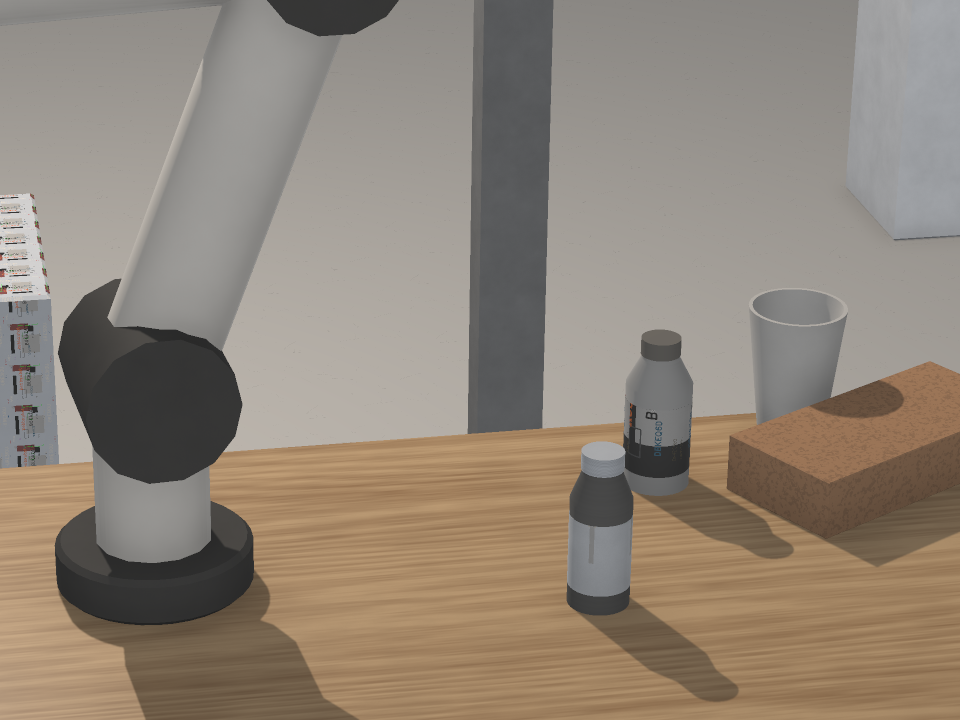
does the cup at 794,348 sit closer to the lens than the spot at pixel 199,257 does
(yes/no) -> no
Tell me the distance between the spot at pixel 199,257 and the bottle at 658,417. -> approx. 0.41 meters
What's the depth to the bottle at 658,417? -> approx. 2.11 meters
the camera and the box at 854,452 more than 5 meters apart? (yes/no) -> no
